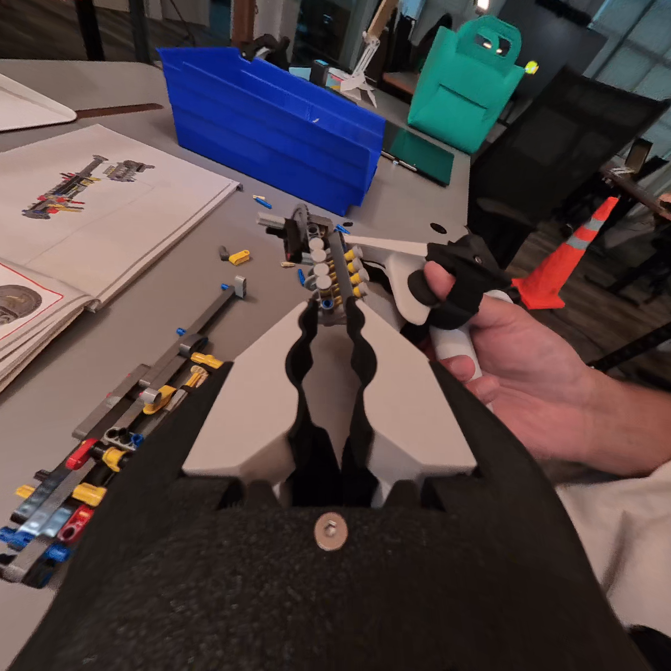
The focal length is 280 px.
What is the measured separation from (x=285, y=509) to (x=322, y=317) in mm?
106

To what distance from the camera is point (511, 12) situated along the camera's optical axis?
4299 millimetres

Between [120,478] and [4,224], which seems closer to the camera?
[120,478]

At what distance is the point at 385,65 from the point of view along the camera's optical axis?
2691mm

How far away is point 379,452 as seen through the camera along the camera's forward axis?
70 mm

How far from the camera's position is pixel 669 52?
13.780 feet

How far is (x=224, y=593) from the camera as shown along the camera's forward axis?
0.140 ft

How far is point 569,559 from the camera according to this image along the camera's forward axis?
0.05 metres

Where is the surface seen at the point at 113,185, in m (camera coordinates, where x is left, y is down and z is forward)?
(0.243, -0.164, 0.308)

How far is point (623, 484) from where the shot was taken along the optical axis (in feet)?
0.59

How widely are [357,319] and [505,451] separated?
0.07 meters

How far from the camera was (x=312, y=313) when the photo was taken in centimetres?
12.6

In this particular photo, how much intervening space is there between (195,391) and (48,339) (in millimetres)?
180

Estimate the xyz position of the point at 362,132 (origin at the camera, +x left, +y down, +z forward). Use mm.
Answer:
(-50, -372, 516)

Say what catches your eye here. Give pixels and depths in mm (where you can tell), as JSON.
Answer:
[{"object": "long grey beam chassis", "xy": [120, 410], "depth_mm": 179}, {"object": "grey counter", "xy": [270, 319]}, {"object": "grey-and-yellow Lego engine block assembly", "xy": [328, 270], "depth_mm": 154}]

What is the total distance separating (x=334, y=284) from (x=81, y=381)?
0.585ft

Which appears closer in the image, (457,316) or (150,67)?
(457,316)

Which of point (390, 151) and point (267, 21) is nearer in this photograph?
point (390, 151)
